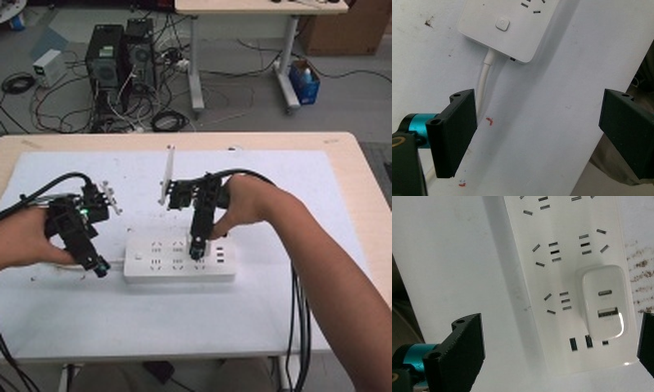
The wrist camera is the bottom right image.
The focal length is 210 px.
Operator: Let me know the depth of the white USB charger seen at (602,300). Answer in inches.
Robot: 6.8 inches
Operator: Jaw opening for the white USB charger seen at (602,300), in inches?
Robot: 1.3 inches
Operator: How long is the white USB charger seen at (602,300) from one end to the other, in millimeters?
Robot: 59 millimeters
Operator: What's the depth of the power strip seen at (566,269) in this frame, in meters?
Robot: 0.178 meters
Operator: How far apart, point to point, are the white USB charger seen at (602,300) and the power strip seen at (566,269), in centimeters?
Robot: 3.9 centimeters
